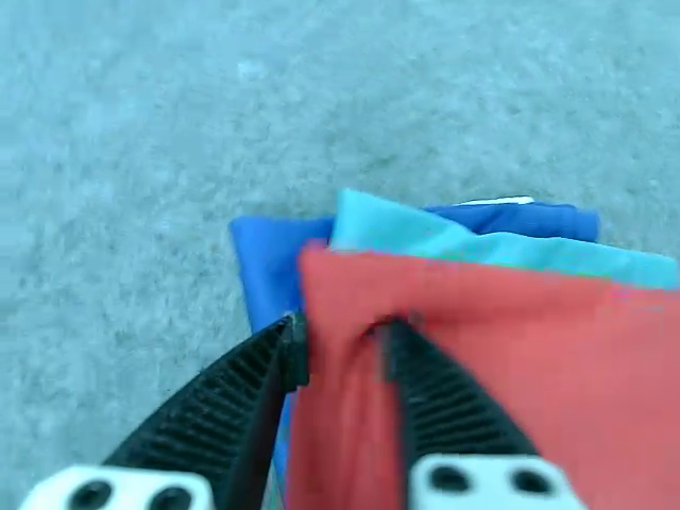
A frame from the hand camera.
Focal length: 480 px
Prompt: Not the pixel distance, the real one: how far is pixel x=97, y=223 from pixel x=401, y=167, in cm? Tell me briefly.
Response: About 15.9 centimeters, straight-line.

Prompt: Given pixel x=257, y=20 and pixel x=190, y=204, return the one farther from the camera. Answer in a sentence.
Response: I'd go with pixel x=257, y=20.

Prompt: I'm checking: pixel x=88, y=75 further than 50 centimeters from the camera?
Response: no

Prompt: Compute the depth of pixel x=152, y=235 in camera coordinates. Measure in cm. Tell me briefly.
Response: Looks like 22.7 centimeters.

